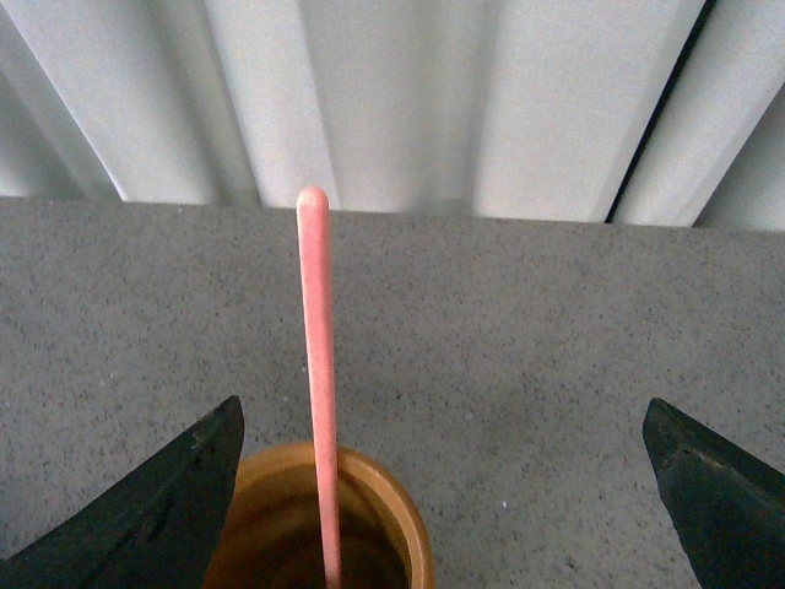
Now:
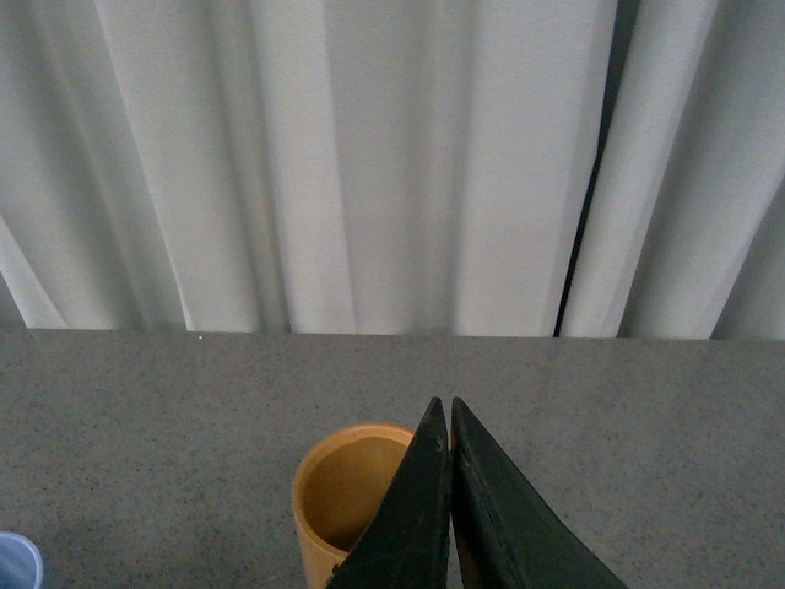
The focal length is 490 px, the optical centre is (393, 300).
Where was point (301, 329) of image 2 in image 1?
[266, 202]
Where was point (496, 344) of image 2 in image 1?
[528, 231]
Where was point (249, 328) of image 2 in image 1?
[200, 199]
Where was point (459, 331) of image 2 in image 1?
[479, 212]
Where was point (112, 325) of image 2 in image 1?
[23, 192]
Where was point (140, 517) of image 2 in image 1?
[42, 472]
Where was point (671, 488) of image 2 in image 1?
hidden
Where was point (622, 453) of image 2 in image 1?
[687, 404]
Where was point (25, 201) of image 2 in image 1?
out of view
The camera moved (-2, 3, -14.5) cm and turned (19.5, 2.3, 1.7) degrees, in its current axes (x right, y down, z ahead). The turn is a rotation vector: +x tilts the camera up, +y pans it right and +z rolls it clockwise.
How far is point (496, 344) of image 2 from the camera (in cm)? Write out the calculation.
In image 1: (528, 231)
Lens distortion: small
Without the rotation = (528, 231) rotated by (-19.5, -2.3, -1.7) degrees = (508, 396)
Parallax in y = 396 - 344 = 52 px
Pixels from centre = 396 - 300 = 96 px
Depth = (focal length · move down - pixels from centre · move ahead) / parallax = (490 · 3 - 96 · (-14.5)) / 52 = (1470 - (-1392)) / 52 = 2862 / 52 = 55.0 cm
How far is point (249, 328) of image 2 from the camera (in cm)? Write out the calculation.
In image 1: (200, 199)
Lens distortion: small
Without the rotation = (200, 199) rotated by (-19.5, -2.3, -1.7) degrees = (178, 373)
Parallax in x = 178 - 249 = -71 px
Pixels from centre = 178 - 393 = -215 px
Depth = (focal length · move right - pixels from centre · move ahead) / parallax = (490 · (-2) - (-215) · (-14.5)) / (-71) = (-980 - 3117.5) / (-71) = -4097.5 / (-71) = 57.7 cm
